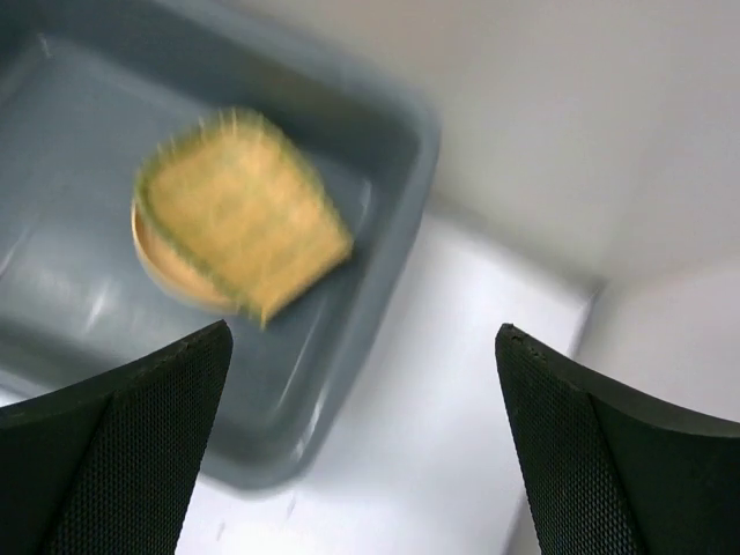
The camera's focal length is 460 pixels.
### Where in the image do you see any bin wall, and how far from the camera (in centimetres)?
[380, 267], 38.9 cm

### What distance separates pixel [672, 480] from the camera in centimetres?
5.8

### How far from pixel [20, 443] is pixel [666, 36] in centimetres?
36.2

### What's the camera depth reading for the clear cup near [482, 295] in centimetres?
No clear cup visible.

